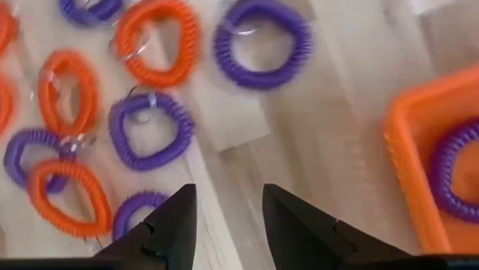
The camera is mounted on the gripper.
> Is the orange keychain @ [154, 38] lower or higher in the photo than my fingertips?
higher
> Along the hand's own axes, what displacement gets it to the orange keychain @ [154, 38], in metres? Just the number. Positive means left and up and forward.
[0.043, 0.054, 0.095]
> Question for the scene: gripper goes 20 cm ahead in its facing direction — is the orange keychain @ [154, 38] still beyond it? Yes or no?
no
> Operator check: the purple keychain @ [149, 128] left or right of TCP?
left
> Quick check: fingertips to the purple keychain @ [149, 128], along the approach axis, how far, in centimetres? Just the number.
8.2
